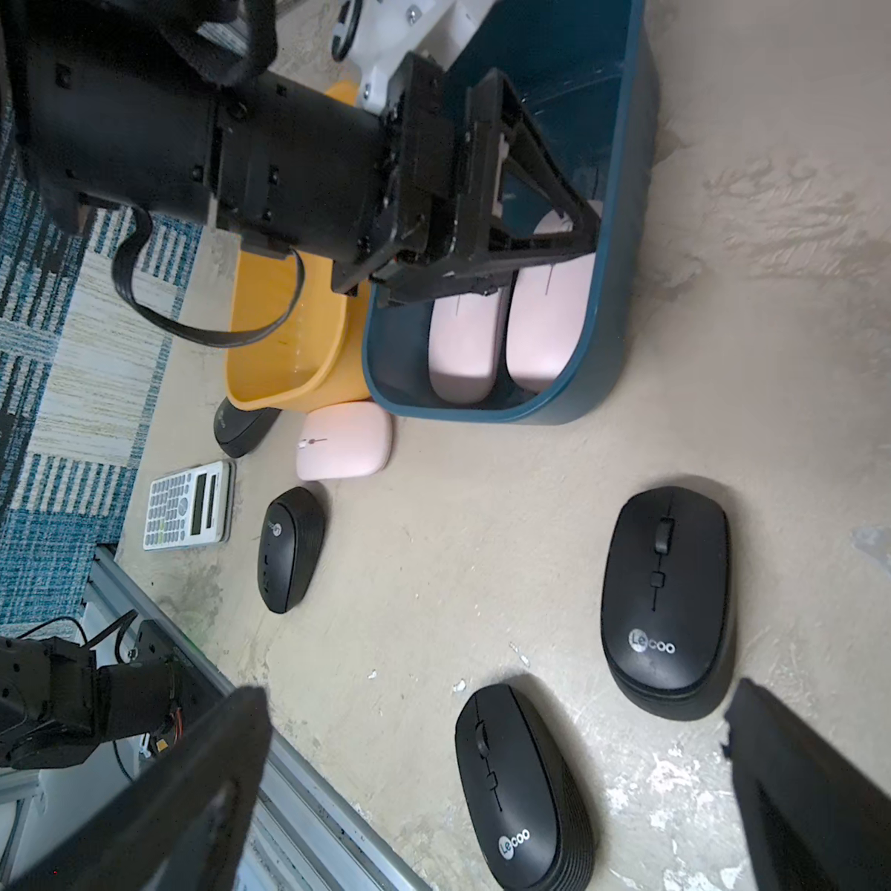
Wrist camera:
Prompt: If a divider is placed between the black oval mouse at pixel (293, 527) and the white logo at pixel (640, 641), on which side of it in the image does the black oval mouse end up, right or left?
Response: Left.

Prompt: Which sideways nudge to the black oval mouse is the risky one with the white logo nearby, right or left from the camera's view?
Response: Right.

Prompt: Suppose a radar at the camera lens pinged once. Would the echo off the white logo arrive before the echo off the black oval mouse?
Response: Yes.

